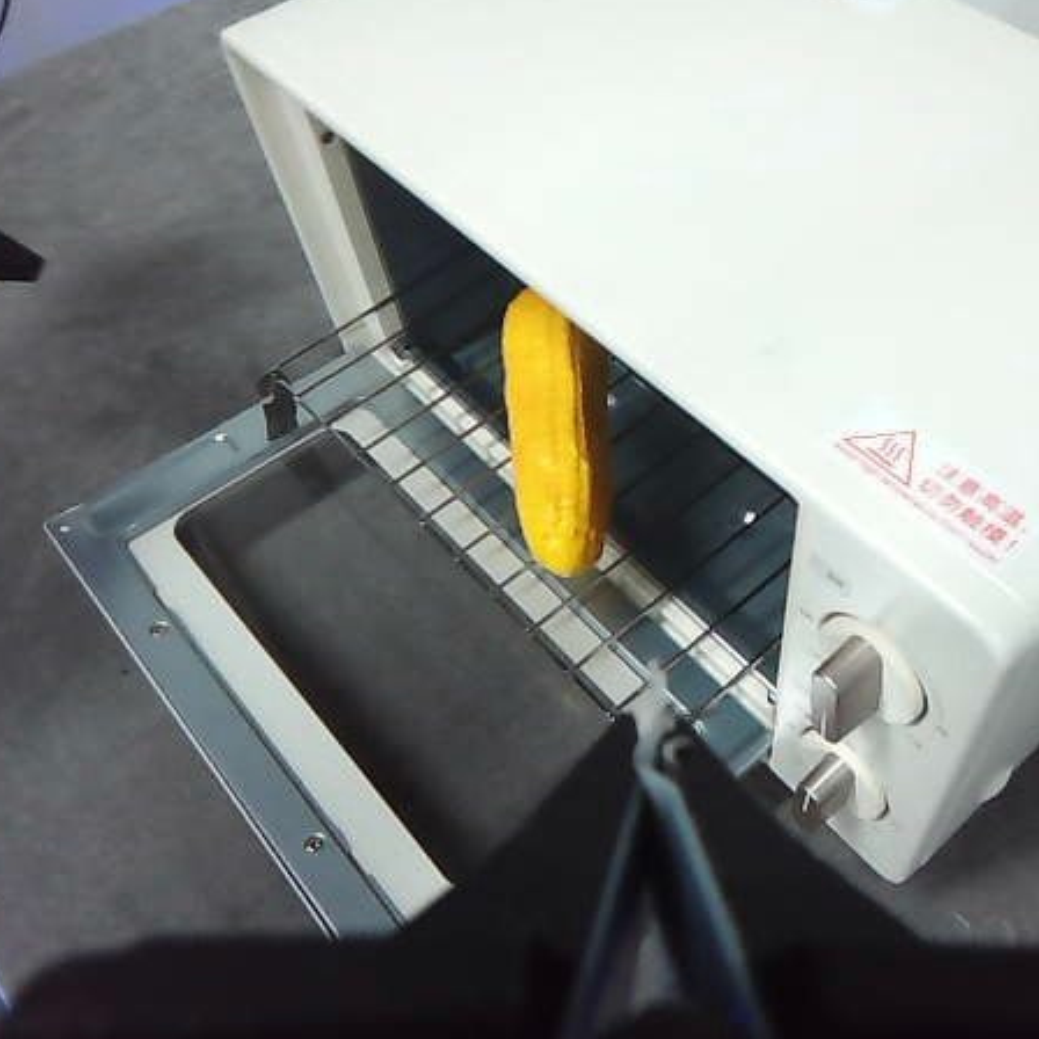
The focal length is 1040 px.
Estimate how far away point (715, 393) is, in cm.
27.8
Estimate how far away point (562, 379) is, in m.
0.387
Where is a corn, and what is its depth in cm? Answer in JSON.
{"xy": [555, 365], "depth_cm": 38.8}
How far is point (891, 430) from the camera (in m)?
0.268
